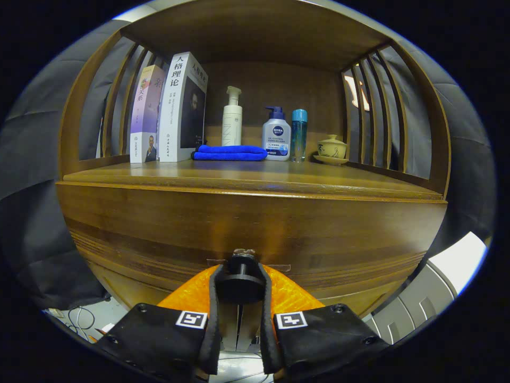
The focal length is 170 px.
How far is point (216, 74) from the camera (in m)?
0.39
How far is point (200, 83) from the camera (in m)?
0.31
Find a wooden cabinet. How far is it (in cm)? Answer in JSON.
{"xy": [251, 223], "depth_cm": 13.5}
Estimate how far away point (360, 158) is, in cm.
34.4
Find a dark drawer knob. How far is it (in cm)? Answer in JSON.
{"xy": [240, 282], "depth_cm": 10.8}
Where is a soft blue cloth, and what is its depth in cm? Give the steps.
Location: (230, 155)
Endpoints: (194, 153), (267, 153)
Apparent size = 267 - 194 = 73 px
True size ≈ 13.4 cm
Depth = focal length · true size / apparent size = 170 · 13.4 / 73 = 31.2 cm
